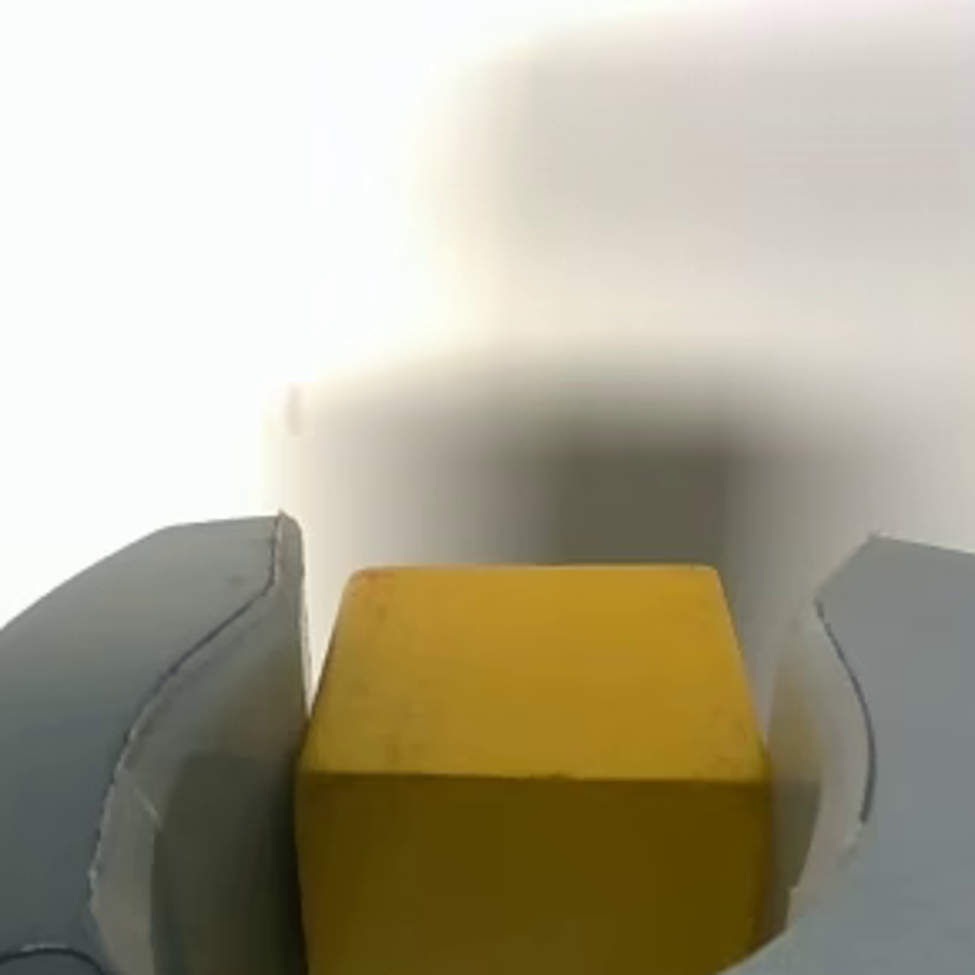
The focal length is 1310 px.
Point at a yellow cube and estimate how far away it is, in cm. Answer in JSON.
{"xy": [534, 775], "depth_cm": 10.6}
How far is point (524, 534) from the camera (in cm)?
24.1
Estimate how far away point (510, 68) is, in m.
0.204
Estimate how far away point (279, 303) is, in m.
0.227
